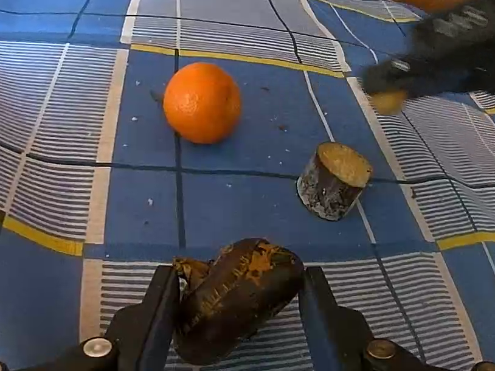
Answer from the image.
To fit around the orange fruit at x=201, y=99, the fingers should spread 41 mm.
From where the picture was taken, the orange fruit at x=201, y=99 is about 177 mm away.
